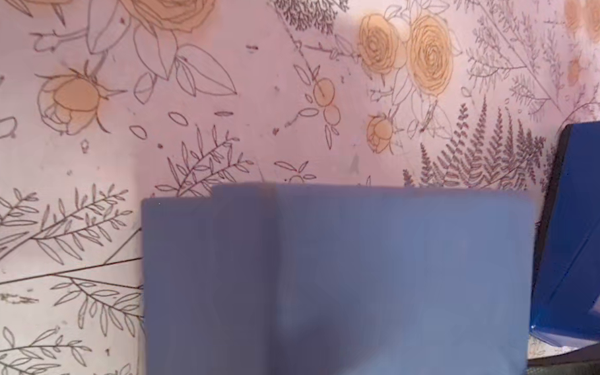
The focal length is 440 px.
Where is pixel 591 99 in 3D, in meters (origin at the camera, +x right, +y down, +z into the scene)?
(0.241, -0.065, 0.381)

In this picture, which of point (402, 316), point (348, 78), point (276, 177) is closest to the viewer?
point (402, 316)

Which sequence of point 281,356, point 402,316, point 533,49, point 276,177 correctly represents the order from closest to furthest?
point 281,356, point 402,316, point 276,177, point 533,49

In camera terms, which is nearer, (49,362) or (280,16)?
(49,362)

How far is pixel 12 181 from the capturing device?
136mm

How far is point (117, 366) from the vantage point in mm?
151

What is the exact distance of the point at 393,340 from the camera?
11.8 centimetres

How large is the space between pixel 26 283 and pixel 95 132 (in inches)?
1.98

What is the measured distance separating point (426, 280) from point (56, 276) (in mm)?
117

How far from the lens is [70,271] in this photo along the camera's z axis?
0.472ft

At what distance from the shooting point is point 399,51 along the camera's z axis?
24.1 centimetres

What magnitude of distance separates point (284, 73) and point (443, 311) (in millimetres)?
115

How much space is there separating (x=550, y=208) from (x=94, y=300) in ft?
1.033

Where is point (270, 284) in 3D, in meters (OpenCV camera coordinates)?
(-0.006, 0.020, 0.095)

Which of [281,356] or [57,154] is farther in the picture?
[57,154]

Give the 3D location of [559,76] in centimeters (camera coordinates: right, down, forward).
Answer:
(19.4, -7.5, 34.6)

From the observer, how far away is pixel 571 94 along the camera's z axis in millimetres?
360

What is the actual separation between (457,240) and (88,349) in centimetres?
12.7

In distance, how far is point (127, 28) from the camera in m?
0.159

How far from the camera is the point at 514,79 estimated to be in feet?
1.011

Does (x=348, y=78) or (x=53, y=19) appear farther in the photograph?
(x=348, y=78)

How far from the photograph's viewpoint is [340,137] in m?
0.215

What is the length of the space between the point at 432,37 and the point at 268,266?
202mm
